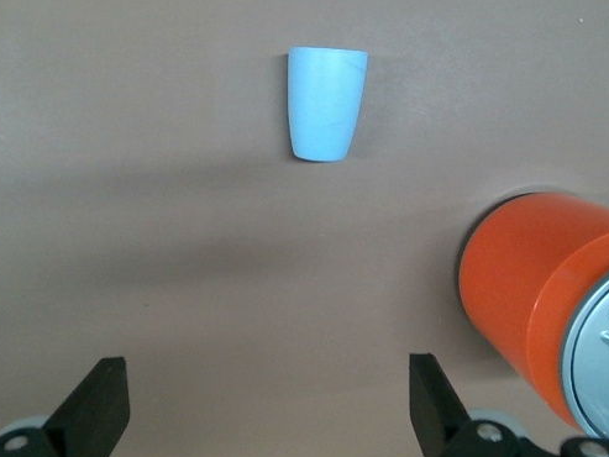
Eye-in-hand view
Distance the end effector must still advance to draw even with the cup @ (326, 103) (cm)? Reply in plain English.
The cup @ (326, 103) is 29.5 cm ahead.
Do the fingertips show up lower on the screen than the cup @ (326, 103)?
Yes.
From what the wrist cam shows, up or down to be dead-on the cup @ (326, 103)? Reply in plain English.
Up, in the image.
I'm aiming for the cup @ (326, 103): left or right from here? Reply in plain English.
The cup @ (326, 103)? right.
